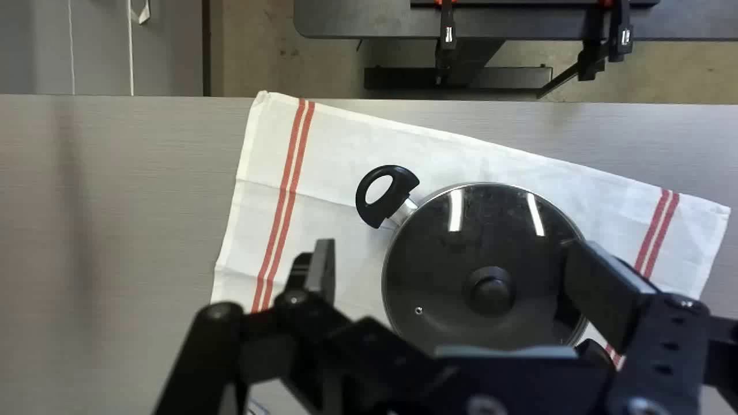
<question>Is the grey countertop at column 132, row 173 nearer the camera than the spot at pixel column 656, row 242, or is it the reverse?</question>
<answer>spot at pixel column 656, row 242</answer>
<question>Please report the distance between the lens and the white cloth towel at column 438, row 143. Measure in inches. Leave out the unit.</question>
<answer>23.9</answer>
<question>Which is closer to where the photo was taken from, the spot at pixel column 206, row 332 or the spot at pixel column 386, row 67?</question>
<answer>spot at pixel column 206, row 332</answer>
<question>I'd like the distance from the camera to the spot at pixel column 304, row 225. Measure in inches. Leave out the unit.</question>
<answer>25.6</answer>
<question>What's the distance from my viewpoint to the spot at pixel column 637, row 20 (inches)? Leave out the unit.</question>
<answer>21.3</answer>
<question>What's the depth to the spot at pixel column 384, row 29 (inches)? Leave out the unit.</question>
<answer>23.5</answer>
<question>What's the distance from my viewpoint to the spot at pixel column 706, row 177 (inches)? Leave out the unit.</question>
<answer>22.3</answer>
